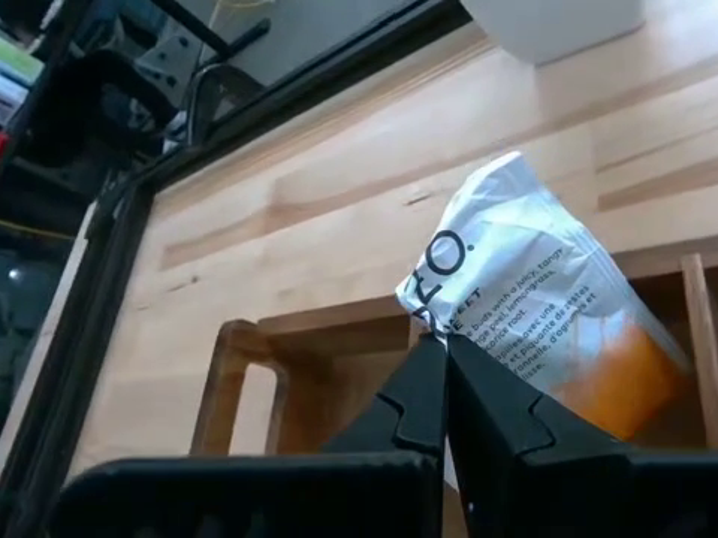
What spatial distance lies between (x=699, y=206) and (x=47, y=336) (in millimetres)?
587

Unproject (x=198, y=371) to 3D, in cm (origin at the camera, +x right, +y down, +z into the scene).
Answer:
(-10.1, 6.5, 31.5)

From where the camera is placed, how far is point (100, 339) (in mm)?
424

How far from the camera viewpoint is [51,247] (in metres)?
2.668

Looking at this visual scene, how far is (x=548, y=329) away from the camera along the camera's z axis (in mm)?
107

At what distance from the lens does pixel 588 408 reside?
0.356 feet

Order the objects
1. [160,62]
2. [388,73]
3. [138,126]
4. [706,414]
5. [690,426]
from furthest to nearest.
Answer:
1. [160,62]
2. [138,126]
3. [388,73]
4. [690,426]
5. [706,414]

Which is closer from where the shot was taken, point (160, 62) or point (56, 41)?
point (56, 41)

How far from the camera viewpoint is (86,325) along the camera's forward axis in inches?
16.97

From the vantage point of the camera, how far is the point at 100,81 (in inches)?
92.94

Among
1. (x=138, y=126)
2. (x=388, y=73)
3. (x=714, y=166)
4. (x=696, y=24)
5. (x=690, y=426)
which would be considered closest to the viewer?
(x=690, y=426)

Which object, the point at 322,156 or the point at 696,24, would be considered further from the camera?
the point at 322,156

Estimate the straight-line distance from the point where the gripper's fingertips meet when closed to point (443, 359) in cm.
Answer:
2.0

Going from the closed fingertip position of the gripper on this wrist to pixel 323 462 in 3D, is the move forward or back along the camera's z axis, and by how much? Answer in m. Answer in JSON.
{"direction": "back", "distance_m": 0.073}

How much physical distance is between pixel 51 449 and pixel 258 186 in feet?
0.849

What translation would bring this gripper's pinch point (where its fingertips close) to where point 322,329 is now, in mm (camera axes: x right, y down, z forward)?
(-33, 4, 75)

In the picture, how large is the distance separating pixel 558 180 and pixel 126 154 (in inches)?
104.36

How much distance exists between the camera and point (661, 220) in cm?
15.6

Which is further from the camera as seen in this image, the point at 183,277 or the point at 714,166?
the point at 183,277

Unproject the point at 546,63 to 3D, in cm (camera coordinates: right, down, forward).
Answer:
(8.6, -9.4, 21.4)

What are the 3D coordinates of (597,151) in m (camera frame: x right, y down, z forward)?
(0.093, -0.046, 0.182)

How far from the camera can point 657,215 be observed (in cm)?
15.8

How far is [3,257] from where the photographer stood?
8.445 ft

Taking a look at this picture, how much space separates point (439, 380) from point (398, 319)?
8.3cm

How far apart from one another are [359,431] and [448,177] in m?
0.185

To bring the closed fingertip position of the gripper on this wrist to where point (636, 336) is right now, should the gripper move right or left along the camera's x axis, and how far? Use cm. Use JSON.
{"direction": "right", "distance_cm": 4.6}

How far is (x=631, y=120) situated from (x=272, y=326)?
0.161 metres
